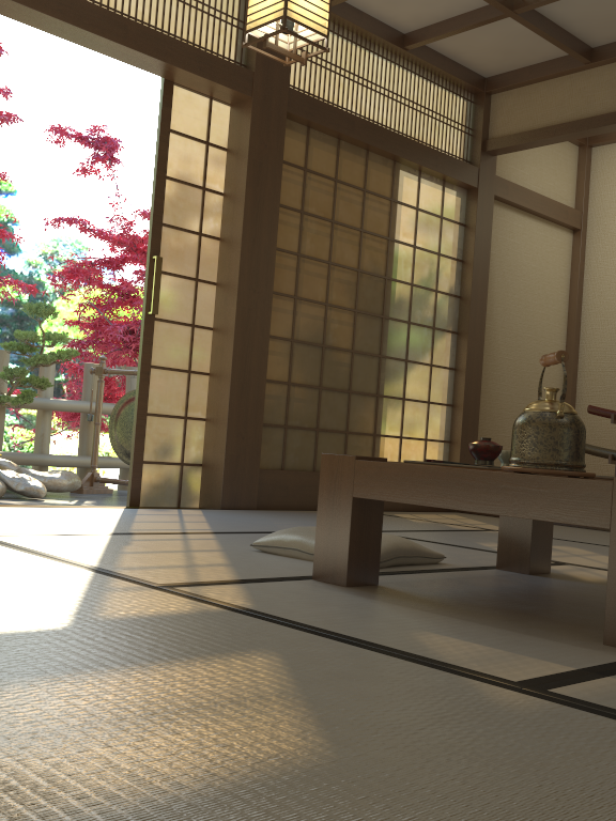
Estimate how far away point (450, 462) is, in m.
2.858
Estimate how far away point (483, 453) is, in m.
2.727
